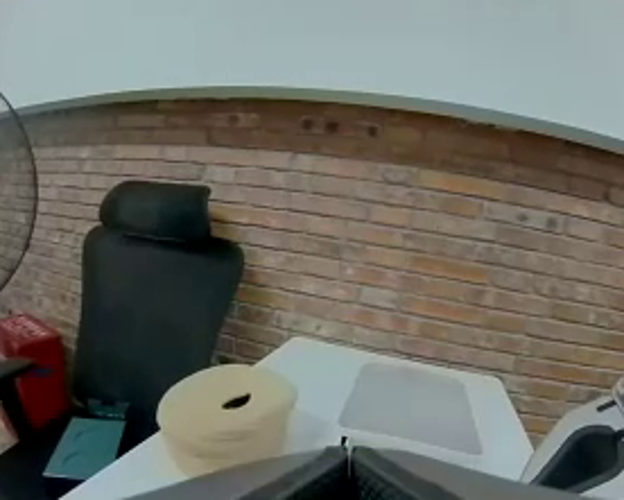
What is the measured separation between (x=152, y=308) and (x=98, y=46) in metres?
0.94

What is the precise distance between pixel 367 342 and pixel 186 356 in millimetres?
514

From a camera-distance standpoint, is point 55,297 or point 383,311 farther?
point 55,297

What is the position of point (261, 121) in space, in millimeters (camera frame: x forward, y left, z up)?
(1010, 156, 391)

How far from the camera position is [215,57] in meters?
0.90

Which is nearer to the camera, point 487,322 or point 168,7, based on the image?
point 487,322

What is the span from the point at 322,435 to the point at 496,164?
2.607 ft

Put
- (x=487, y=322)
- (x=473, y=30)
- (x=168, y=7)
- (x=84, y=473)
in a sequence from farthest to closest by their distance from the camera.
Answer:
(x=168, y=7), (x=487, y=322), (x=473, y=30), (x=84, y=473)

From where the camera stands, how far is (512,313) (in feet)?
2.73

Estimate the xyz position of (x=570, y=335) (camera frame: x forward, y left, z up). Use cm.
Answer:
(78.4, -72.5, -23.4)

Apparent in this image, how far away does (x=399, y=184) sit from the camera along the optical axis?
35.76 inches

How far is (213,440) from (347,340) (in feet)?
2.10

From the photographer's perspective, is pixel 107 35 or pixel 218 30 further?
pixel 107 35

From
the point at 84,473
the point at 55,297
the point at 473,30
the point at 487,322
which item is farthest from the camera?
the point at 55,297

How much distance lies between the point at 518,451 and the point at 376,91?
83.7cm

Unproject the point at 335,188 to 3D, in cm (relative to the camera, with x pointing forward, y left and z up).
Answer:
(95.5, -6.6, 17.3)

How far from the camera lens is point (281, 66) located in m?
0.85

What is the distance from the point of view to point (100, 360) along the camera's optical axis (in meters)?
0.92

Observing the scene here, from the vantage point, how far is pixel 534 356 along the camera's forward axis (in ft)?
2.67

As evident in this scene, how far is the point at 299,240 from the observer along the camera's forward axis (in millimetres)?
986

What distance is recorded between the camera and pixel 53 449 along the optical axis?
26.14 inches

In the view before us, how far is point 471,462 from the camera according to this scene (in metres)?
0.35

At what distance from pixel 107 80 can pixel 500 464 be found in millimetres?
1465
